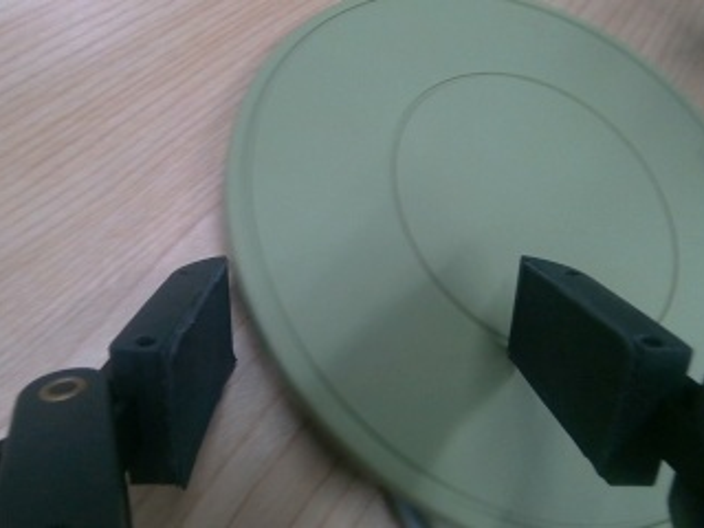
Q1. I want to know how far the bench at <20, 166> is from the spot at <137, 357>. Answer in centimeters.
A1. 7.5 centimeters

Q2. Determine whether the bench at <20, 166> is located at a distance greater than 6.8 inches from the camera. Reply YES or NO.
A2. NO

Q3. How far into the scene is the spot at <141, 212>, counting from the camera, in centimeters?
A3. 11.0 centimeters

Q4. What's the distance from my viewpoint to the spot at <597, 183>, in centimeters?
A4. 12.8 centimeters

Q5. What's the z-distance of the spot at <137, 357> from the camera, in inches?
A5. 2.4 inches

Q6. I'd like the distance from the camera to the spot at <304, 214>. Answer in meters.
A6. 0.096 meters

